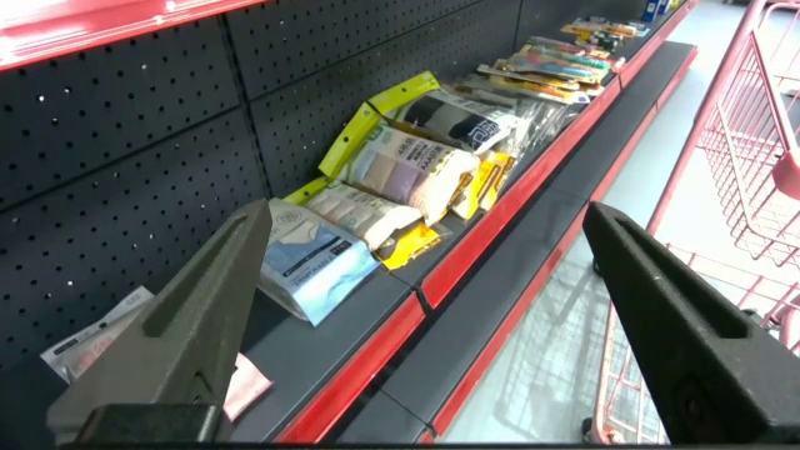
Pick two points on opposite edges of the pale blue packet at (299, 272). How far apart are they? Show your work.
Actual span ≈ 12.7 cm
Edges: (281, 304), (329, 223)
Span in pixels = √((329 - 281)² + (304 - 223)²) = 94 px
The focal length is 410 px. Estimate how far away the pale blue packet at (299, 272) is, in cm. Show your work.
Distance from the camera = focal length · actual span / span in pixels = 410 · 12.7 / 94 = 55.4 cm
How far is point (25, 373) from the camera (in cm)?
47.2
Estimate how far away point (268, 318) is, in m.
0.507
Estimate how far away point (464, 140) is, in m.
0.637
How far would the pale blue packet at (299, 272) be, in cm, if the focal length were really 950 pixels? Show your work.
Distance from the camera = focal length · actual span / span in pixels = 950 · 12.7 / 94 = 128.4 cm
